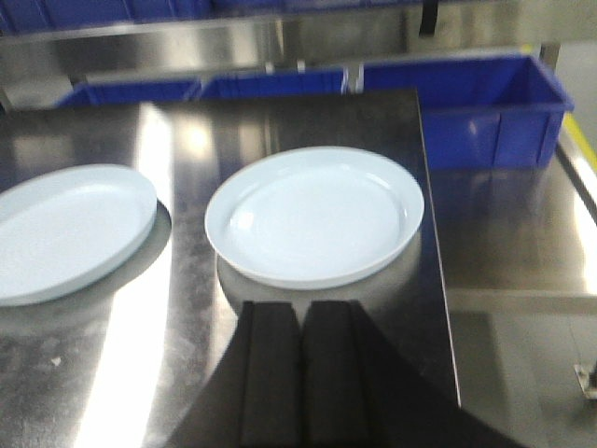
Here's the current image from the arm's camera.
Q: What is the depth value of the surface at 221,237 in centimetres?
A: approximately 38.9 cm
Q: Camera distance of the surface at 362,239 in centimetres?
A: approximately 37.5 cm
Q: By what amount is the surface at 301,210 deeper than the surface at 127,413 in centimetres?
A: approximately 13.4 cm
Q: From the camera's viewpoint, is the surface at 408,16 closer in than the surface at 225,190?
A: no
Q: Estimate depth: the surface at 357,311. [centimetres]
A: approximately 10.8 cm
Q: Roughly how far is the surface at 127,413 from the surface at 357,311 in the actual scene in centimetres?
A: approximately 23.1 cm
